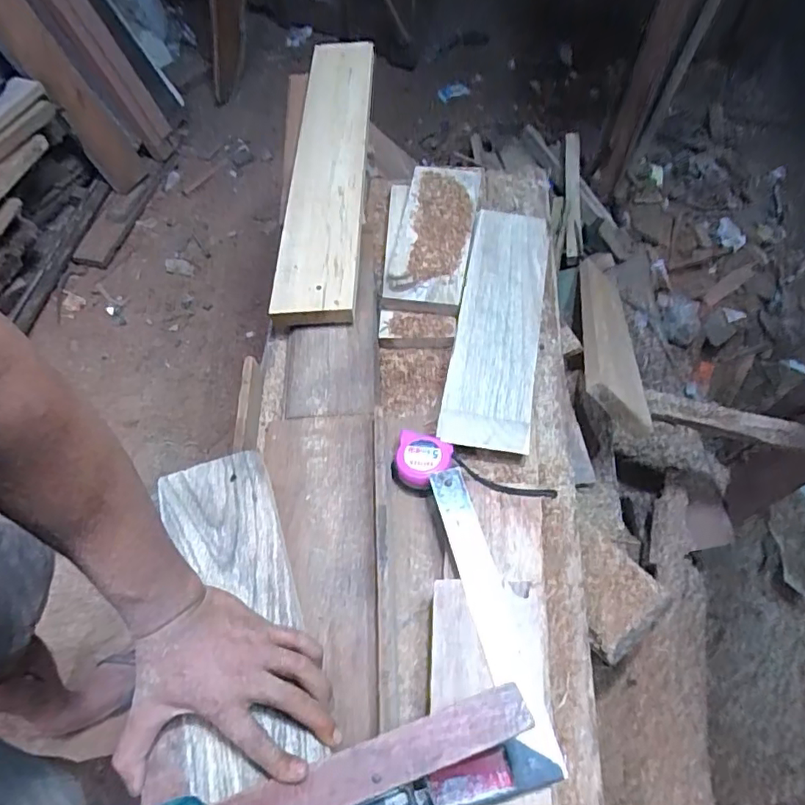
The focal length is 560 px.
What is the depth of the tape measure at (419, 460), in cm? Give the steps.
Edges: (395, 451), (451, 467)
Physical size: about 7.0 cm
Size in pixels = sqrt((451 - 395)^2 + (467 - 451)^2) = 58 px
Distance = focal length * physical size / size in pixels = 560 * 7.0 / 58 = 67.6 cm
